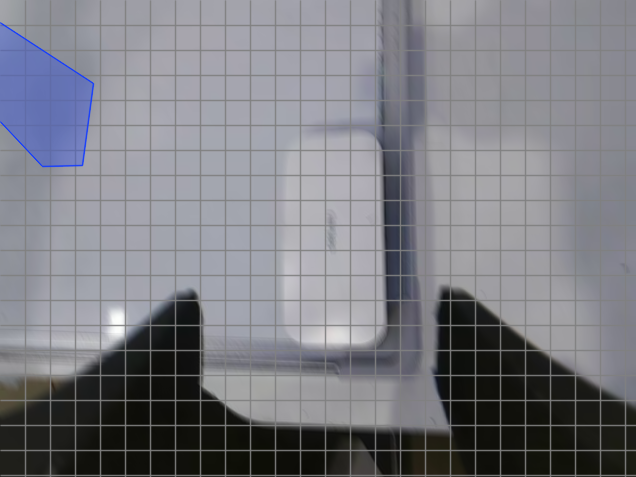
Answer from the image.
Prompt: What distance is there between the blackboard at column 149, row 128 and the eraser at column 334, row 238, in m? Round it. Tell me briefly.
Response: Estimated: 0.18 m.

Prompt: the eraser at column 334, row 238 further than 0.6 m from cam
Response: Nope.

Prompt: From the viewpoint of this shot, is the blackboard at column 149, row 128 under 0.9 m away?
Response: Yep.

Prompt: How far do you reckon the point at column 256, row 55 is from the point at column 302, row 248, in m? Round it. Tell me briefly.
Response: Around 0.16 m, point to point.

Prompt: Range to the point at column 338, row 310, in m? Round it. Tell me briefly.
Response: I'd estimate 0.28 m.

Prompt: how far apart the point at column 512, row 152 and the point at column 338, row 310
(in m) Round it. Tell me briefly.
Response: It's about 0.16 m.

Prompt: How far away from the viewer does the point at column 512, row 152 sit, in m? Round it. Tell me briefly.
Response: Approximately 0.32 m.

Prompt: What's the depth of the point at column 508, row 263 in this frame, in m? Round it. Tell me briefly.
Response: Its depth is about 0.31 m.

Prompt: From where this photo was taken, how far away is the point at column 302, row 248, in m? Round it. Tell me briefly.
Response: Estimated at 0.29 m.

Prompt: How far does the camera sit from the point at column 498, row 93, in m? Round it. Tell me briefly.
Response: The camera is 0.33 m from the point at column 498, row 93.

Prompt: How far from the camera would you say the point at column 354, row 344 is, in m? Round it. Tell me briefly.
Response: 0.28 m or so.

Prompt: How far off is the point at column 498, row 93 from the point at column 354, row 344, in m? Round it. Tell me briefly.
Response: Roughly 0.19 m.

